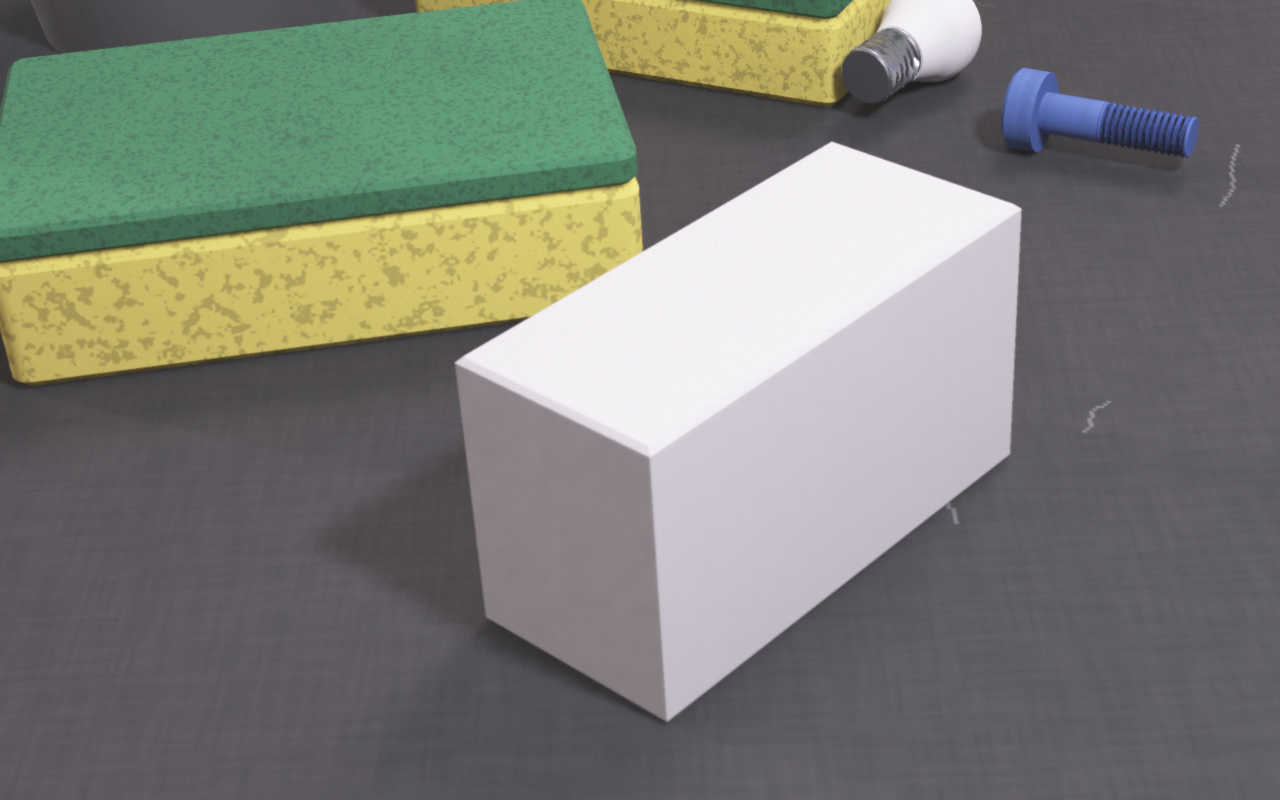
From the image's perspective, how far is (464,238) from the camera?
35.7cm

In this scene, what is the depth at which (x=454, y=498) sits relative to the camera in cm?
32.7

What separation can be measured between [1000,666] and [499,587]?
0.069 meters

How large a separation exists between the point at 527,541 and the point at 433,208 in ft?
0.286

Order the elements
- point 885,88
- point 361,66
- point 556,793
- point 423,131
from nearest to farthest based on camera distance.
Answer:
point 556,793, point 423,131, point 361,66, point 885,88

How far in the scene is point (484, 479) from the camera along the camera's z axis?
28.6cm

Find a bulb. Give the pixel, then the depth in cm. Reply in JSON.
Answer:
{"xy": [913, 47], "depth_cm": 42.2}

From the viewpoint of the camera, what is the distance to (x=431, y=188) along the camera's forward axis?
1.151 feet

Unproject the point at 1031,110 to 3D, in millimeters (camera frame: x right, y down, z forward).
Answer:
(73, -54, 401)

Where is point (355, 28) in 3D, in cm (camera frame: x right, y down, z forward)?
(-5.3, -7.0, 40.3)

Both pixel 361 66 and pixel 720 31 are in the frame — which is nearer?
pixel 361 66

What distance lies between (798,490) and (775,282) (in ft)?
0.092

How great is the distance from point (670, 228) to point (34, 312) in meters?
0.114

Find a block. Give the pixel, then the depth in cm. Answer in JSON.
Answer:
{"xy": [740, 419], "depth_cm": 27.0}

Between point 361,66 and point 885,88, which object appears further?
point 885,88

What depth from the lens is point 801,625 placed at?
29.7 centimetres

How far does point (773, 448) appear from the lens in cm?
27.8

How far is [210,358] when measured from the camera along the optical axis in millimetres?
361

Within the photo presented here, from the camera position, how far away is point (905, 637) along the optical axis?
29.4 cm
